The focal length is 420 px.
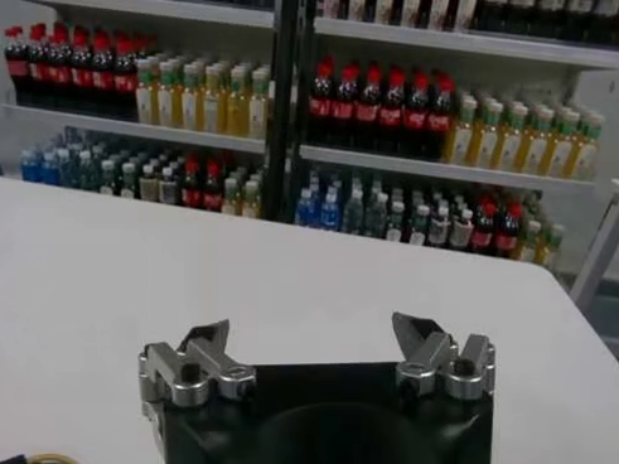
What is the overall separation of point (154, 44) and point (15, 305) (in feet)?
4.204

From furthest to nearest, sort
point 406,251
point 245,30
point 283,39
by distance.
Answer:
point 245,30
point 283,39
point 406,251

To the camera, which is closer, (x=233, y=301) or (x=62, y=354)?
(x=62, y=354)

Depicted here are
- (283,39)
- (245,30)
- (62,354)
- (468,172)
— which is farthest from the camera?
(245,30)

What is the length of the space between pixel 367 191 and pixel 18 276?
1.134m

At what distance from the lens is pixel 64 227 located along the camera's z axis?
53.8 cm

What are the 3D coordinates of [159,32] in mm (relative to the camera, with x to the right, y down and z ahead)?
(-533, -709, 1477)

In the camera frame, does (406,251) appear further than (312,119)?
No

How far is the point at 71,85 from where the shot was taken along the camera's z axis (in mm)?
1304

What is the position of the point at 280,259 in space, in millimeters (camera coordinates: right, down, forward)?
(-37, 34, 529)

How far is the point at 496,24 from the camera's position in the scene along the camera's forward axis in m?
1.145

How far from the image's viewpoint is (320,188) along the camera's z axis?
1.455 m

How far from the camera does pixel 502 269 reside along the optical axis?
0.567 m

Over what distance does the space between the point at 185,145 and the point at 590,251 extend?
136.0 centimetres

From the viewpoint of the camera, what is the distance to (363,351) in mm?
397

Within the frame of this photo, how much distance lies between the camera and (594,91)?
132.6 centimetres

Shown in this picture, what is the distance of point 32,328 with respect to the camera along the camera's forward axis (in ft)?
1.228

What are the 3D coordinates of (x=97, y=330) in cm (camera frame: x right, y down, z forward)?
(-19.5, 9.1, 38.0)

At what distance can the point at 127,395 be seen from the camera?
0.322 meters

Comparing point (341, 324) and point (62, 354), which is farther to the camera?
point (341, 324)

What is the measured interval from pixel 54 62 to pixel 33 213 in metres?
0.968

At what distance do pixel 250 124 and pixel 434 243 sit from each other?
0.690 m

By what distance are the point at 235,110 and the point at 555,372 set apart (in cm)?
112.7
